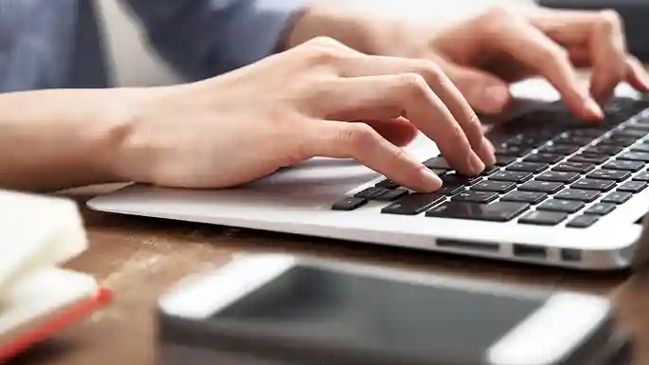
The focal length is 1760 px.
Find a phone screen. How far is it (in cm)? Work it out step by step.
Position in the image: (382, 313)
Edge pixels: (219, 313), (542, 304)
Size in pixels = √((542 − 219)² + (313 − 304)²) = 323 px
Physical size ≈ 9.4 cm
Distance from the camera = focal length × physical size ÷ size in pixels = 1760 × 9.4 ÷ 323 = 51.2 cm
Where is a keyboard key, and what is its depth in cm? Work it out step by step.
Position in the image: (478, 210)
Edge pixels: (425, 212), (529, 207)
Size in pixels = √((529 − 425)² + (212 − 207)²) = 104 px
Physical size ≈ 3.7 cm
Distance from the camera = focal length × physical size ÷ size in pixels = 1760 × 3.7 ÷ 104 = 62.6 cm
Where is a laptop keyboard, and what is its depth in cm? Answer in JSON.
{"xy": [547, 168], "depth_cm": 71.0}
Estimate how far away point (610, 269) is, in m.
0.601
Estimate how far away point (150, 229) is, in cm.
66.3
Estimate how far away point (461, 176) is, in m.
0.694
